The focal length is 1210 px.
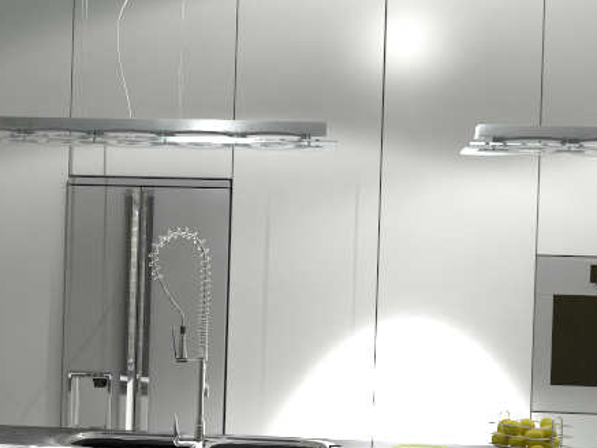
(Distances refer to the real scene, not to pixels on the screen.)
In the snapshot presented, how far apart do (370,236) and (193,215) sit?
31.9 inches

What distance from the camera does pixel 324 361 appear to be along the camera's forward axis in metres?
5.49

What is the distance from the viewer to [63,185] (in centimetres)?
557

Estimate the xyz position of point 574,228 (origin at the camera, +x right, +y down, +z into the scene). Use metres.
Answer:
(1.22, 0.03, 5.51)

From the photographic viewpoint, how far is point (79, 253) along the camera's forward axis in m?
5.51

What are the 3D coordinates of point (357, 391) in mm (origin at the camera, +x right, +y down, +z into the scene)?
(265, 759, 5484)

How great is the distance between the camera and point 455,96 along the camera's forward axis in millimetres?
5552

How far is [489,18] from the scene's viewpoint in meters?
5.57

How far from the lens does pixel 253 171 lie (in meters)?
5.55

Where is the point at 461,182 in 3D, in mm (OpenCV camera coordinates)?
(725, -183, 5528)

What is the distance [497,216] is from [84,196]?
1.88m

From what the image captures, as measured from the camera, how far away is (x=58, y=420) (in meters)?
5.51

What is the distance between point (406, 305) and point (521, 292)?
0.51 meters

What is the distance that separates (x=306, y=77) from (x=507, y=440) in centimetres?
225

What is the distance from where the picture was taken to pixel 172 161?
5.57m

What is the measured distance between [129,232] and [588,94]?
2.14 m

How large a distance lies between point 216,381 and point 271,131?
1.63 m

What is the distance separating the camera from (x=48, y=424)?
551cm
